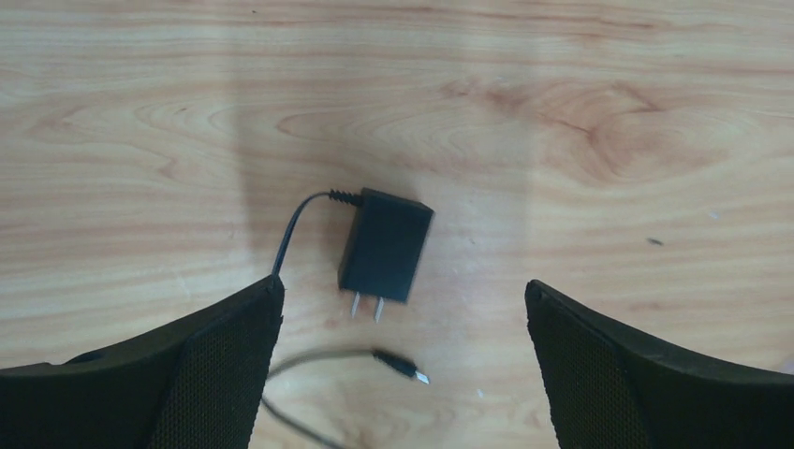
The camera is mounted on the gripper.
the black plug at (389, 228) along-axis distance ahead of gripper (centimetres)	4.2
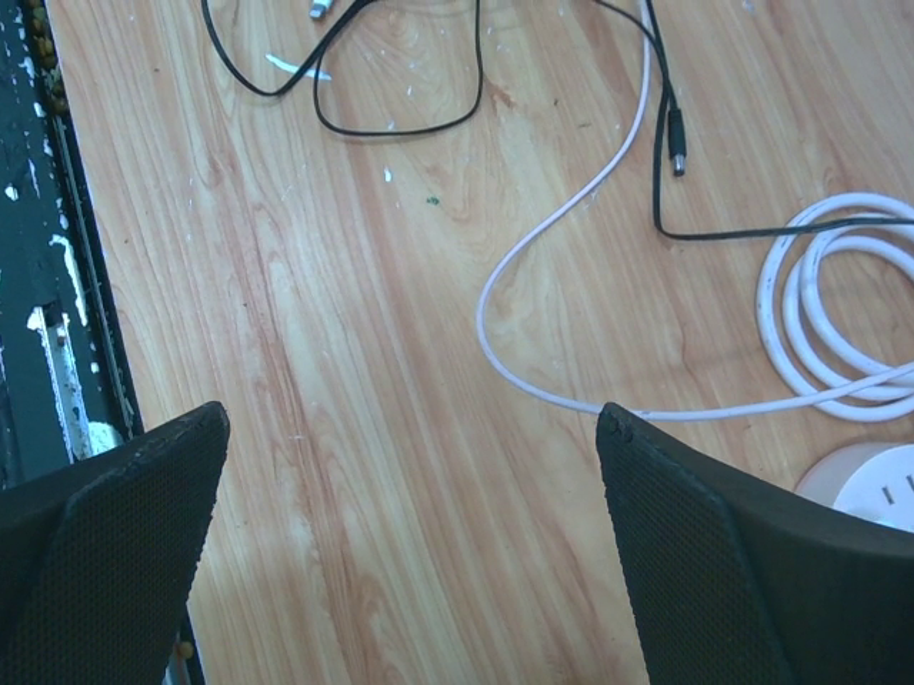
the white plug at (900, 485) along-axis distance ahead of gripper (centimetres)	4.0
